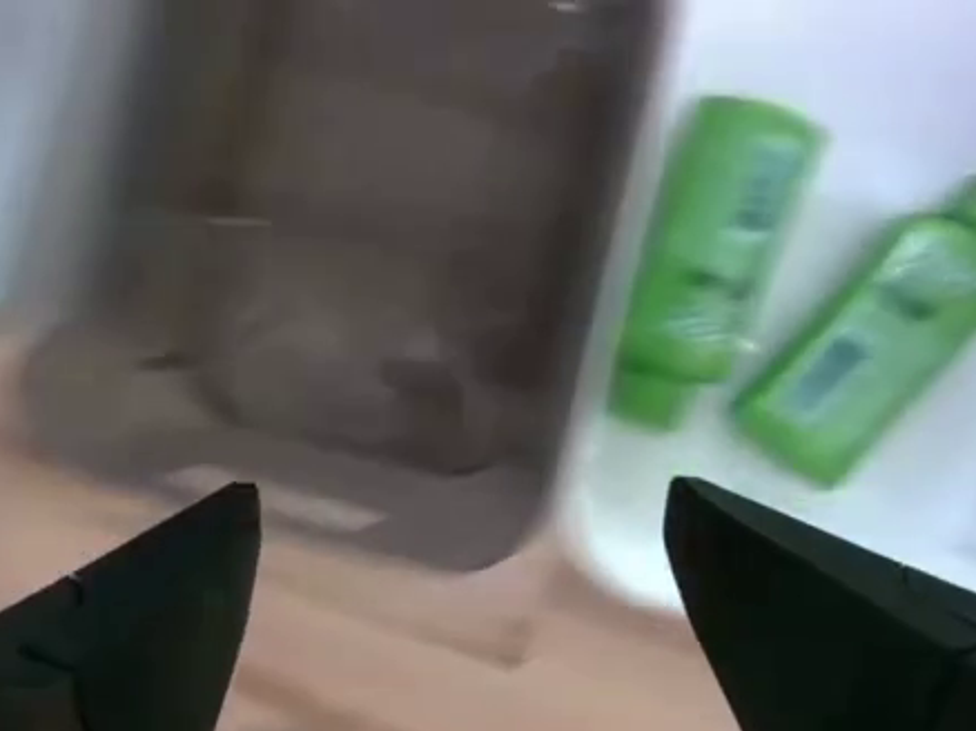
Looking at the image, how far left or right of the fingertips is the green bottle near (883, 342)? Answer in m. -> 0.121 m to the right
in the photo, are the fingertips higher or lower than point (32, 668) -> higher
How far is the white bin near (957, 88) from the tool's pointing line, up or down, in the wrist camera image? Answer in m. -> 0.067 m up
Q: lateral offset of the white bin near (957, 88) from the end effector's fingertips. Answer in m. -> 0.158 m to the right
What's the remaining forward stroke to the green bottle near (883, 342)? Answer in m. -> 0.099 m
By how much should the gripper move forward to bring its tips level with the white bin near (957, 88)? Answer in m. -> 0.148 m
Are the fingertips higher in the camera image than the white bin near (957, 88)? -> no
